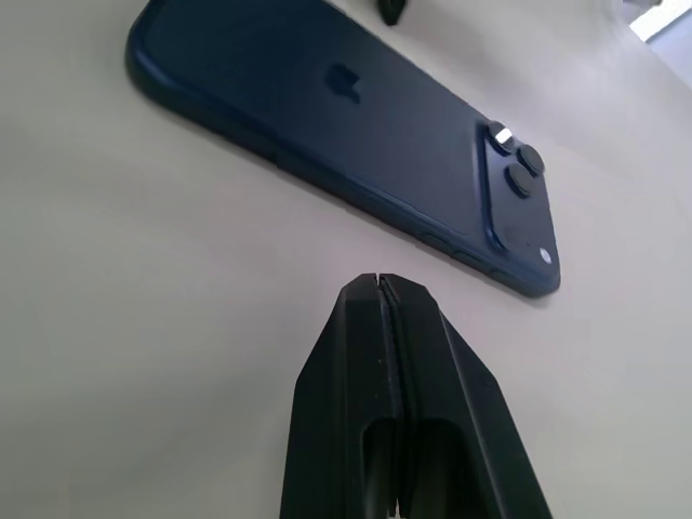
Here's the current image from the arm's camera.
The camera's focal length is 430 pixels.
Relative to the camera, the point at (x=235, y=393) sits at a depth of 70 millimeters.
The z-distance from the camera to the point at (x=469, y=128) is 194 millimeters.
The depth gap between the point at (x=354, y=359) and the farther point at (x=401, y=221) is 76 millimeters.
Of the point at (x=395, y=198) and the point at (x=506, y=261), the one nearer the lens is the point at (x=395, y=198).
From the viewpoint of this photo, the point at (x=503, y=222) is 171 millimeters away.
